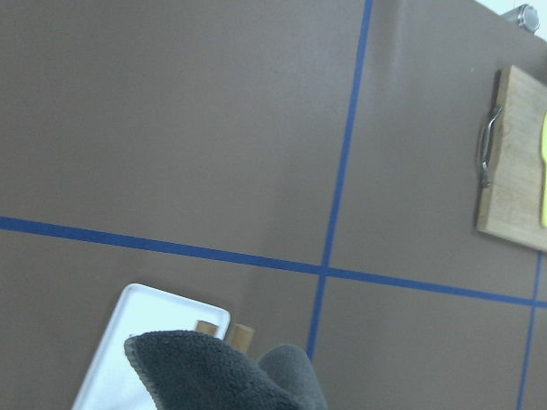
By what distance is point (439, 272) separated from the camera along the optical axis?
1.819 ft

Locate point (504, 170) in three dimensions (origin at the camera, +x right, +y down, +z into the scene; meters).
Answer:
(0.324, -0.049, 0.591)

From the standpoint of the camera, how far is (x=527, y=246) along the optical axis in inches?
24.62

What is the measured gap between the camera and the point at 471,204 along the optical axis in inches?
22.94

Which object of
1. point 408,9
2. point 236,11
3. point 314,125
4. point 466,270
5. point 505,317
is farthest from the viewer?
point 505,317

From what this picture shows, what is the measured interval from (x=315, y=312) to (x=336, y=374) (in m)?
0.079

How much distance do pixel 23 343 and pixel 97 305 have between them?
0.200 feet

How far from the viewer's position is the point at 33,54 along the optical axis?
1.128ft

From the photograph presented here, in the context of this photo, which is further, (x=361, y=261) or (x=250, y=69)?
(x=361, y=261)

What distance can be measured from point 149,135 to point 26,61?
0.363 ft

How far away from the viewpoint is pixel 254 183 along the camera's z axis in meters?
0.433

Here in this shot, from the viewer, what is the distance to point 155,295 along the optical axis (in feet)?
1.264

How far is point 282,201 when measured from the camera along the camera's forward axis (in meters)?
0.448

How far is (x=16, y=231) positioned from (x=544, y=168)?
68.5 cm

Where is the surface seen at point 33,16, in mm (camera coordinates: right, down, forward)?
(-196, -154, 344)

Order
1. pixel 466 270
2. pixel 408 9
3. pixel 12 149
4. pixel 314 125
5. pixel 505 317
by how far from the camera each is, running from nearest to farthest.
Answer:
pixel 12 149 → pixel 314 125 → pixel 408 9 → pixel 466 270 → pixel 505 317

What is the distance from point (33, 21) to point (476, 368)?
2.166ft

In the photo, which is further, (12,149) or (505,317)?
(505,317)

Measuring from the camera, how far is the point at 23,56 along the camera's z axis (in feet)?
1.118

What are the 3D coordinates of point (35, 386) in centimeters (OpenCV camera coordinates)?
(-19.6, 14.9, 34.3)

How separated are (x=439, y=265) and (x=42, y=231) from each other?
0.464 metres

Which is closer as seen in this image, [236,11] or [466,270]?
[236,11]

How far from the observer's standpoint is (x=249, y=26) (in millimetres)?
433
